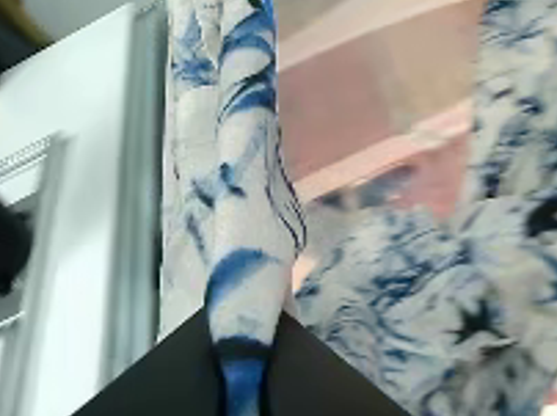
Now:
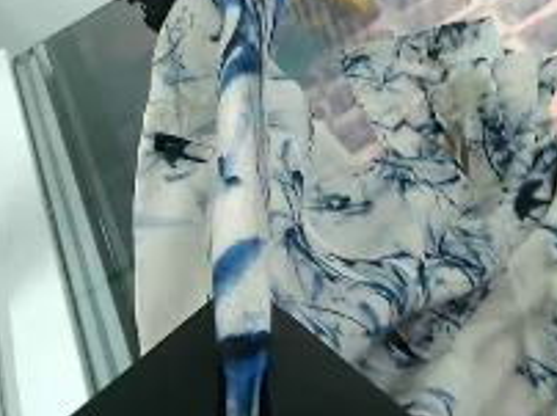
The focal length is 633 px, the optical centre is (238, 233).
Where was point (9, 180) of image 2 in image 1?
[93, 138]
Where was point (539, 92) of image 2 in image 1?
out of view
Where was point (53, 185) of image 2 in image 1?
[128, 147]
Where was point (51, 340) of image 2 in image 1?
[83, 303]
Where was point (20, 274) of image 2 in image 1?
[76, 232]
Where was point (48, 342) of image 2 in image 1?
[80, 305]
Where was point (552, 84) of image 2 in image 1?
out of view
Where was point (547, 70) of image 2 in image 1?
out of view
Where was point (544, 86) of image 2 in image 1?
out of view
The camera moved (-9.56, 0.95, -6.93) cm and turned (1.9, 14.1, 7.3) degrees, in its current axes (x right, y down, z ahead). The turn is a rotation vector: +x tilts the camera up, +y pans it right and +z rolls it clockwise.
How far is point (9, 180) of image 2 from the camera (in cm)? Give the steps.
Same point in image 1: (93, 138)
Lens distortion: small
With the camera's turn undone = (93, 138) rotated by (-1.9, -14.1, -7.3) degrees = (-94, 183)
Disparity in x = -94 - 9 = -103 px
Pixels from centre = -94 - 238 = -332 px
Depth = (focal length * move right - pixels from centre * move ahead) / disparity = (633 * (-9.56) - (-332) * (-6.93)) / (-103) = (-6051.48 - 2300.76) / (-103) = -8352.24 / (-103) = 81.1 cm
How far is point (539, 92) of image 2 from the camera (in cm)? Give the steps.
Same point in image 1: out of view, so can't triangulate
Depth by eye: about 51.4 cm
